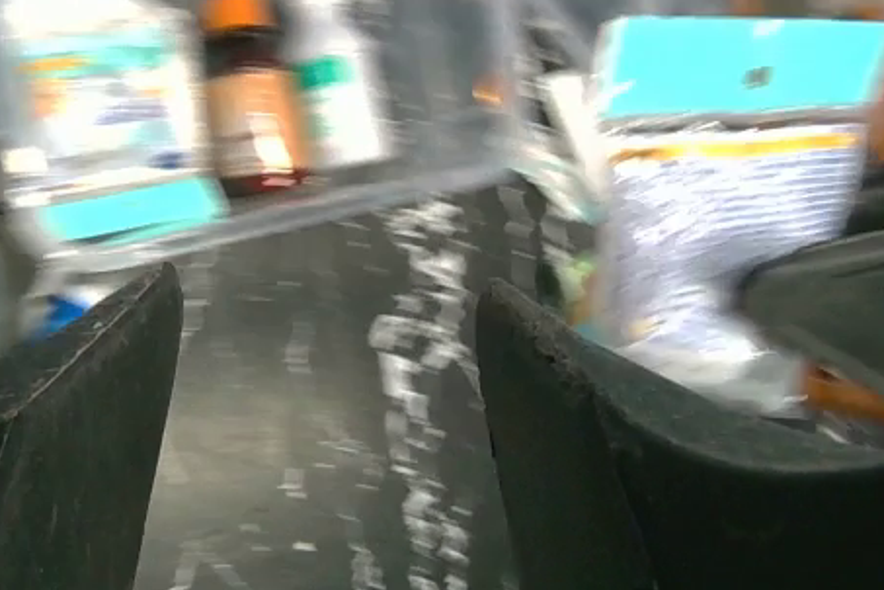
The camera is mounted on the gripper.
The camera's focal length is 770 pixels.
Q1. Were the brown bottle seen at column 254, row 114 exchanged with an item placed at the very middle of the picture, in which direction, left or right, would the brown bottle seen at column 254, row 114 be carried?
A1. Right

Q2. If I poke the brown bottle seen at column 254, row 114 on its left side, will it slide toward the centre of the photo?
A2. Yes

